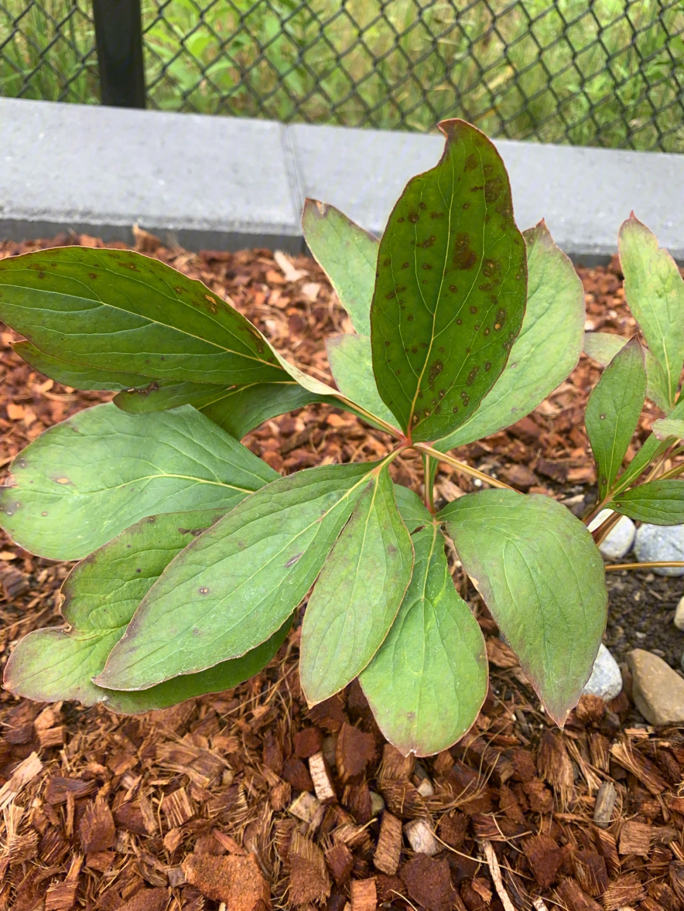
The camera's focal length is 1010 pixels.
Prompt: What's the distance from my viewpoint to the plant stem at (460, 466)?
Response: 39.2cm from the camera.

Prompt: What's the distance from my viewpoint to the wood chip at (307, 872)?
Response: 37.7cm from the camera.

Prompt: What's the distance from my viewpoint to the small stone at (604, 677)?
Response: 42.4cm from the camera.

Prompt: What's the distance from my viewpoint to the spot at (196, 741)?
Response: 41.6cm from the camera.

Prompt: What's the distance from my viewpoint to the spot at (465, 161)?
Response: 29.8cm from the camera.

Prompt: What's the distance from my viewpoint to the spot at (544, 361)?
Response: 38.3cm from the camera.

